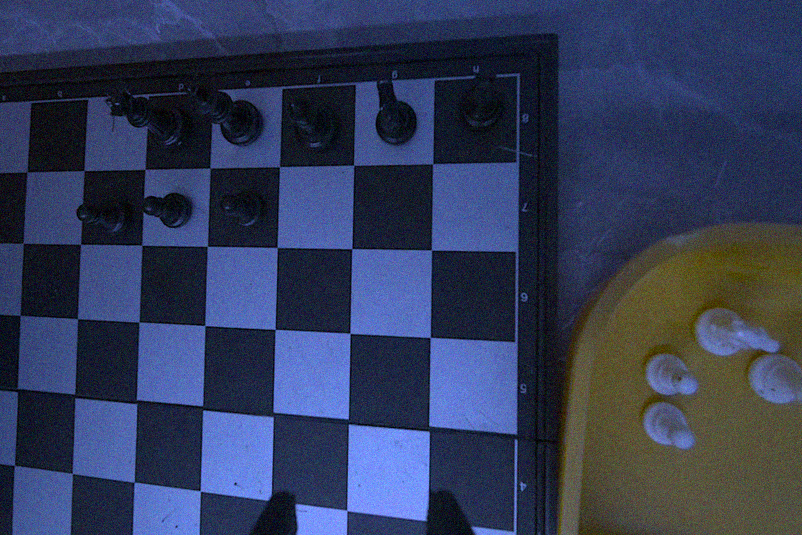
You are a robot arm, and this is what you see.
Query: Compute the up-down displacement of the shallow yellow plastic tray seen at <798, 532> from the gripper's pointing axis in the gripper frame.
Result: Just 0.094 metres down.
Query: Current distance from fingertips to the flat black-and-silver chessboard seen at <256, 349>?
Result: About 0.136 metres straight-line.
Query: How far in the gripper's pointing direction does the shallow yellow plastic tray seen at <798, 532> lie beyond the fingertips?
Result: Around 0.058 metres to go.
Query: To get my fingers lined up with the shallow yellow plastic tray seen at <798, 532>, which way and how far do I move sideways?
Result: Maybe 0.177 metres to the right.
